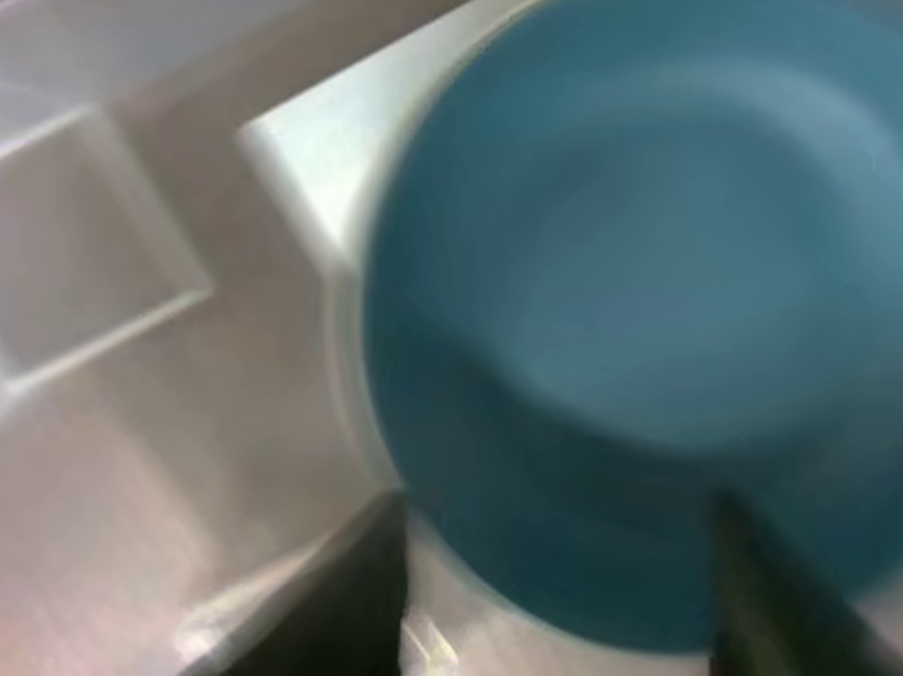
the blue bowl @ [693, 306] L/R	right
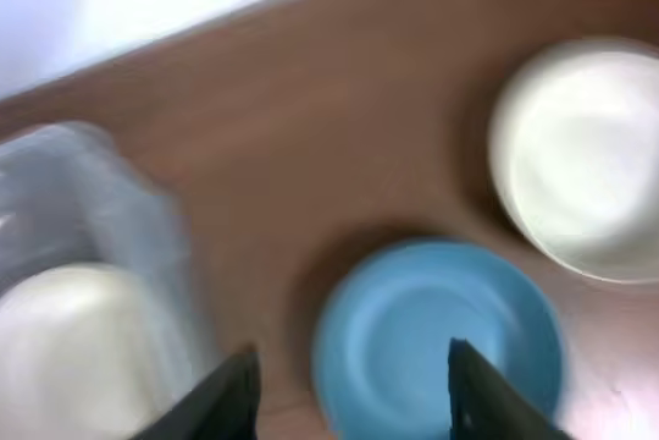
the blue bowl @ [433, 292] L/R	right
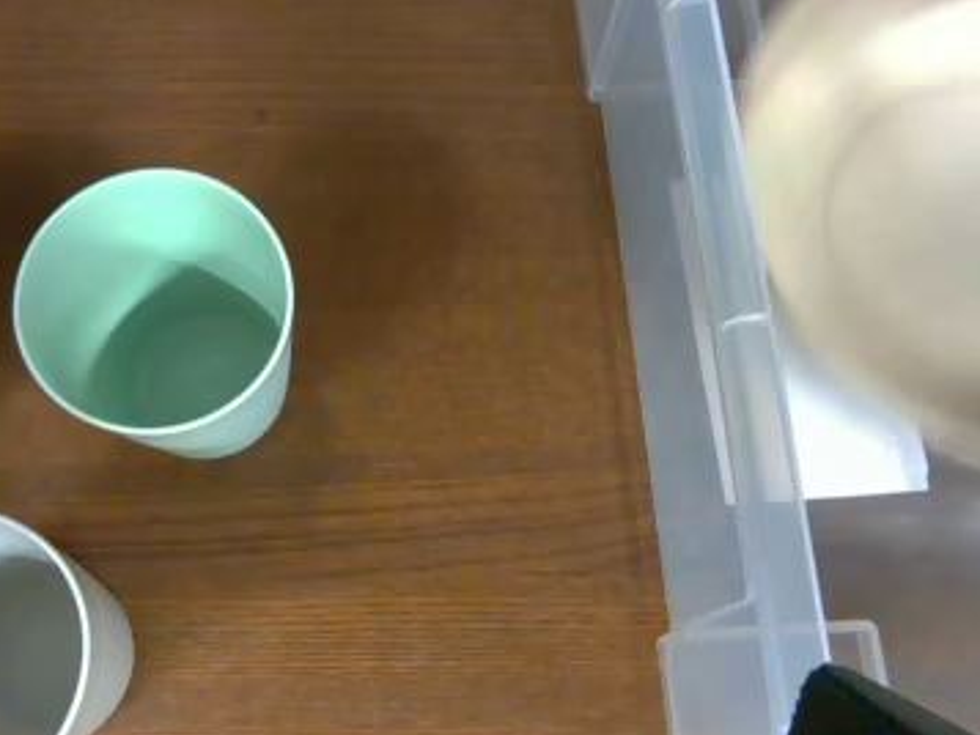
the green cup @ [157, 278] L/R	left
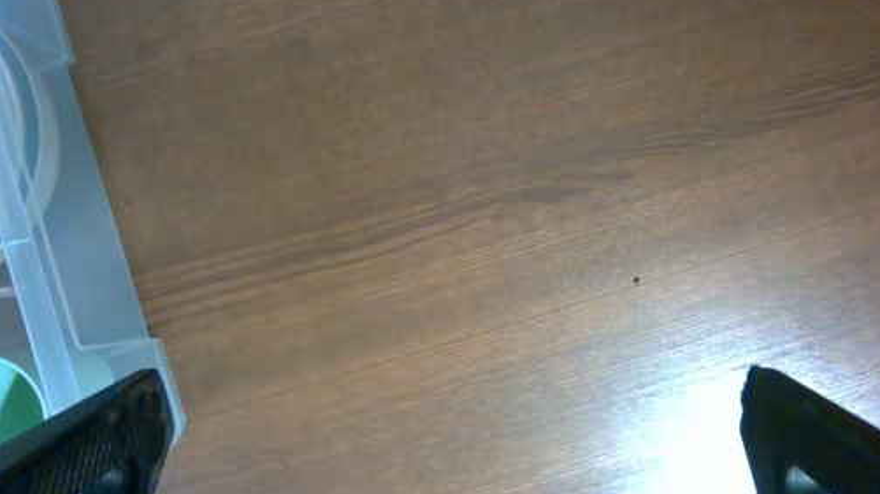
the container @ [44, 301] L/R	left
